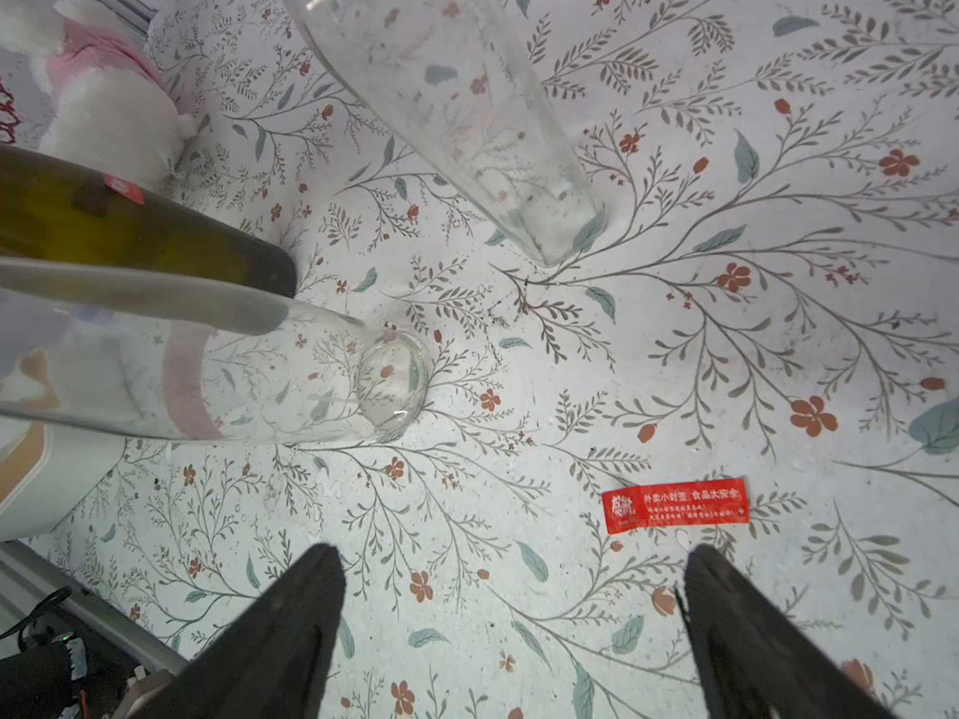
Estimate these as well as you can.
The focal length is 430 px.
> If I wanted my jaws lined up with the small red label near 125,187, how far would I slide sideways, in inches? Roughly is fine.
Best guess: 10 inches to the left.
> Is the gap between the fingertips and the bottle smaller than 20 inches? True or false?
True.
> What forward advance puts the fingertips level with the small red label near 125,187, in inches? Roughly is fine.
9 inches in the pointing direction.
